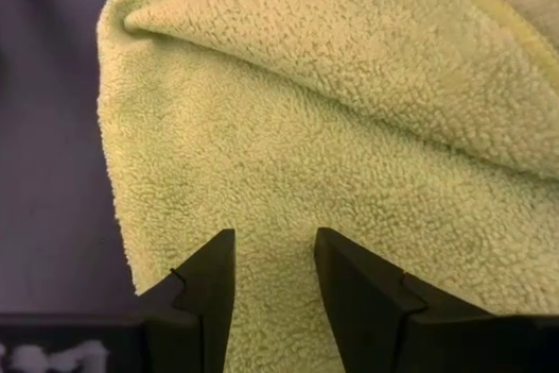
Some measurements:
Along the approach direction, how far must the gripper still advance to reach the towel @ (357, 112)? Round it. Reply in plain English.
The along-axis distance from the fingertips to the towel works out to 1 inch.
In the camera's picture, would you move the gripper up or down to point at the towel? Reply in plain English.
Judging by the wrist camera, the tool tip reaches alignment with the towel by moving up.
